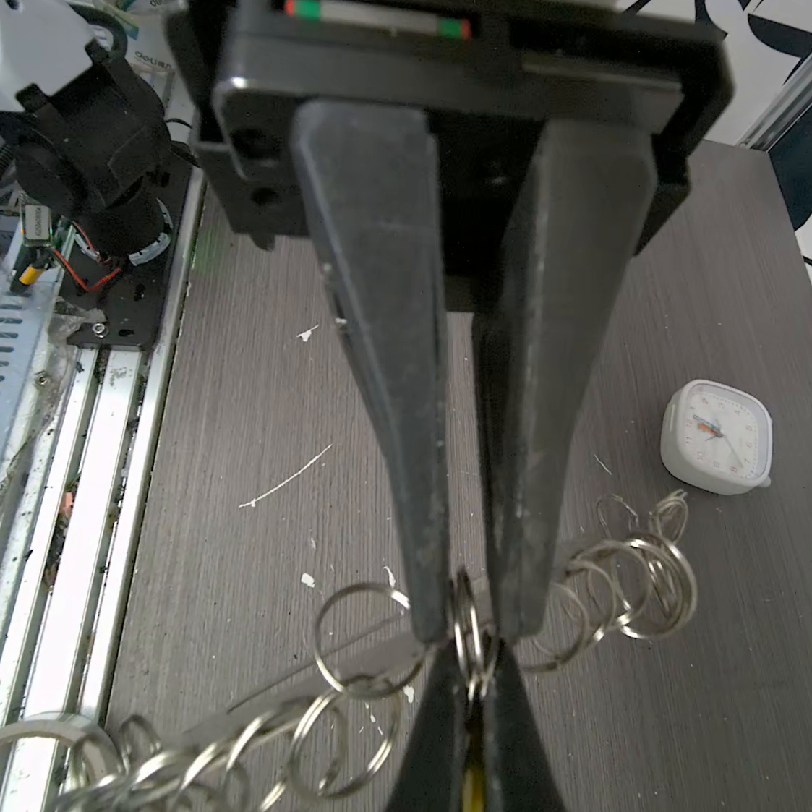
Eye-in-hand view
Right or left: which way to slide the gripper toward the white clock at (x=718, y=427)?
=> right
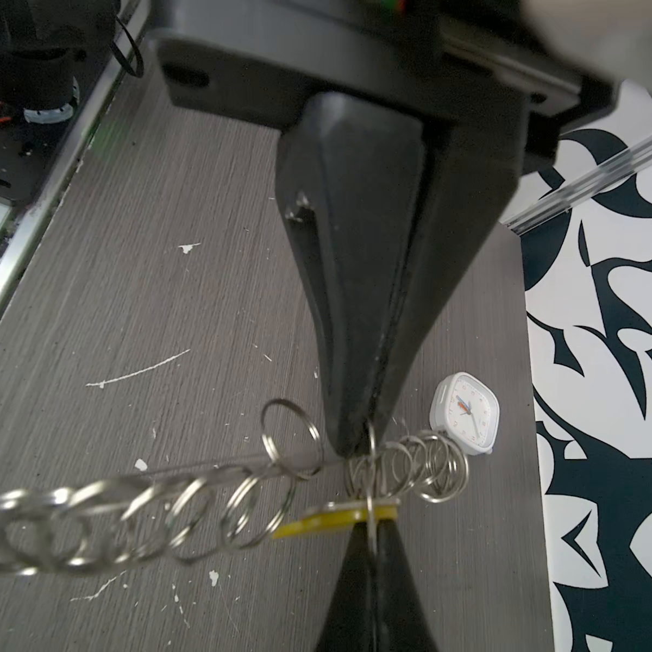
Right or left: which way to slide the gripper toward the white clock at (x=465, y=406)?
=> right
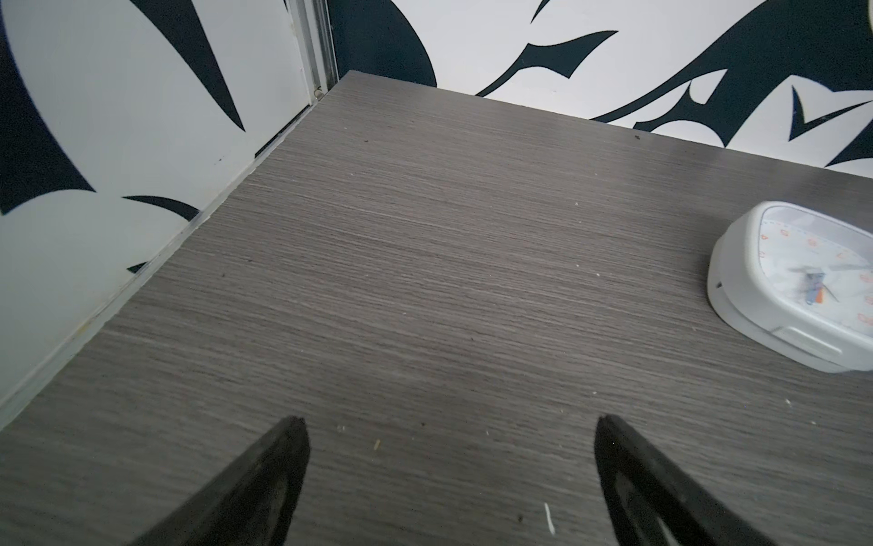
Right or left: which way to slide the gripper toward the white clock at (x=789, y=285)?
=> right
